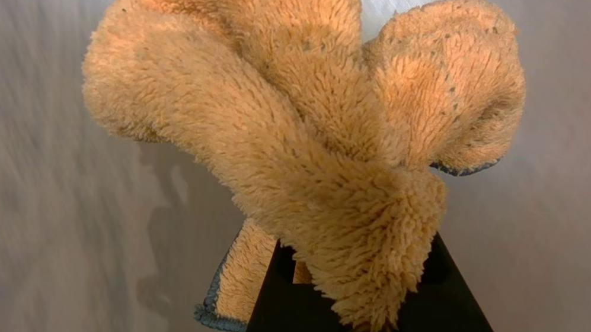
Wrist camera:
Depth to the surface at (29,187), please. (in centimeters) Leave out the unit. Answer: 17.5
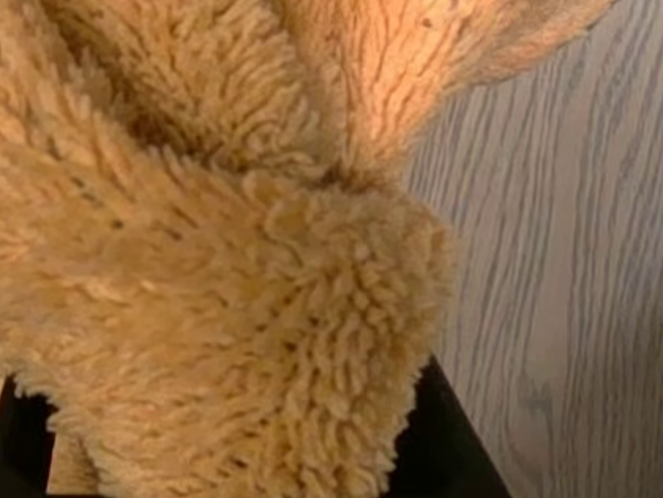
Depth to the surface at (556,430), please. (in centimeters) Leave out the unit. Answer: 55.5
